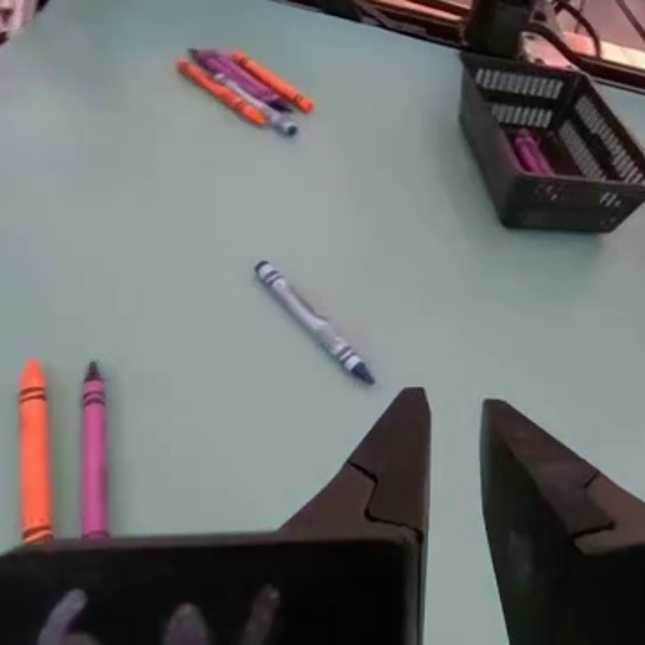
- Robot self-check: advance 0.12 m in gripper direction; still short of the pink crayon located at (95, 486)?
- no
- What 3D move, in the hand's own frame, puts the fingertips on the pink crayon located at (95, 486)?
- 0.124 m left / 0.072 m down / 0.078 m forward
